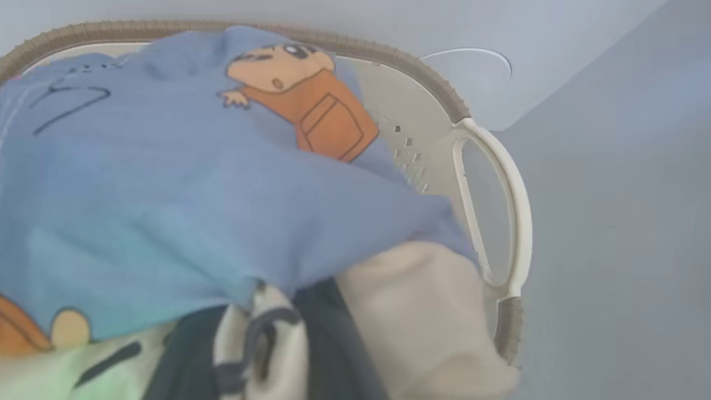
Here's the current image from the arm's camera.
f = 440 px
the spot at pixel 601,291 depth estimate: 42.0 cm
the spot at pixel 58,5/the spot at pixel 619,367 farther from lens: the spot at pixel 619,367
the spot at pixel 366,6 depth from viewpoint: 25.6 cm
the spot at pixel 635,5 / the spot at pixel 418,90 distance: 14.3 cm
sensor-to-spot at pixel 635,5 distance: 29.2 cm
